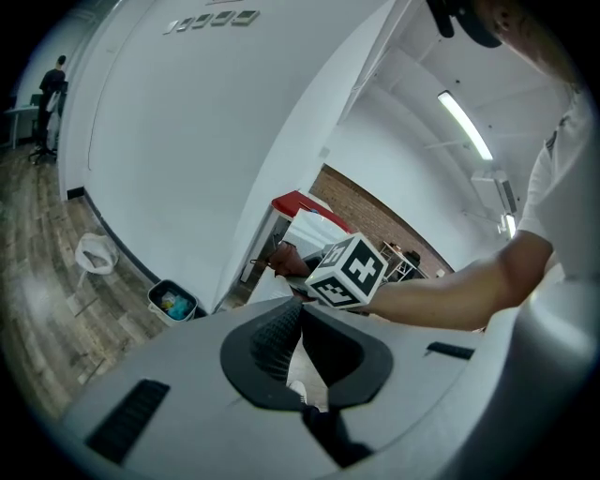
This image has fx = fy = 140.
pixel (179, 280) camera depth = 24 in
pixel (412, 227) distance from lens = 109 in
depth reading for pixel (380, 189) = 100 in
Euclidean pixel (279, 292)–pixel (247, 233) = 15 in
